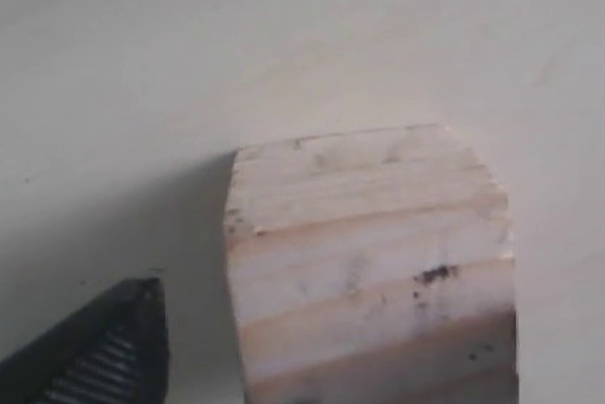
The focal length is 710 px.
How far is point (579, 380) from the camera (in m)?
0.19
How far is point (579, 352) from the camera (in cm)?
18.9
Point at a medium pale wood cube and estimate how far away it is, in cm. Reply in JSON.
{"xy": [371, 258], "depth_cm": 11.8}
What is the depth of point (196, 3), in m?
0.15
